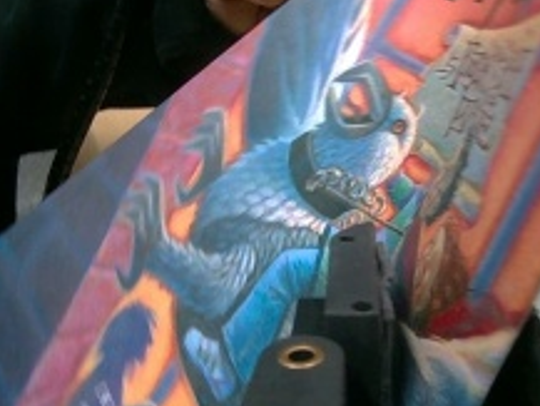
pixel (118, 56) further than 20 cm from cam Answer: yes
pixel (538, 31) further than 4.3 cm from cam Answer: yes
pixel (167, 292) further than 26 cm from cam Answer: no
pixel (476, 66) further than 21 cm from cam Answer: no
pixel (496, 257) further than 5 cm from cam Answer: yes
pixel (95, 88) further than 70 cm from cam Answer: no
